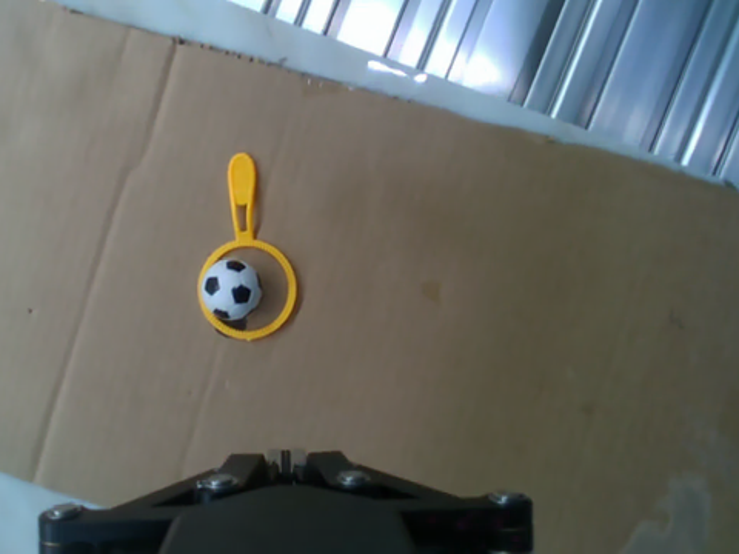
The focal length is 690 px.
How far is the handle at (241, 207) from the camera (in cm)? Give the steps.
True size ≈ 5.2 cm
Edges: (241, 153), (241, 239)
Size in the image = 239 - 153 = 86 px
Depth = focal length × true size / size in the image = 690 × 5.2 / 86 = 41.7 cm
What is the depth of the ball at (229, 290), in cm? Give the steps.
True size ≈ 3.4 cm
Edges: (210, 310), (252, 268)
Size in the image = √((252 - 210)² + (310 - 268)²) = 59 px
Depth = focal length × true size / size in the image = 690 × 3.4 / 59 = 39.8 cm
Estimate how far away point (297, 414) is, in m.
0.417
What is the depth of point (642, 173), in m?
0.401
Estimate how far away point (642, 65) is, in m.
0.410
